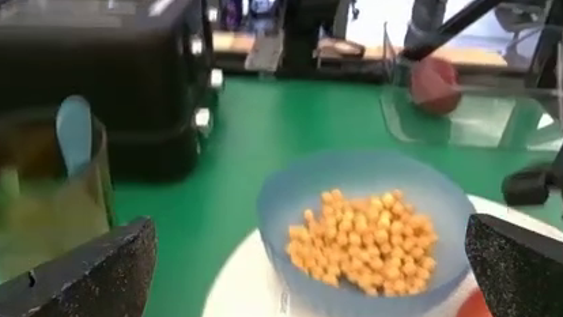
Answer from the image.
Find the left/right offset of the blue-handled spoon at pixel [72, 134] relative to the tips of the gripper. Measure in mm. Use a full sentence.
With respect to the gripper tips, the lateral displacement of the blue-handled spoon at pixel [72, 134] is 107 millimeters left.

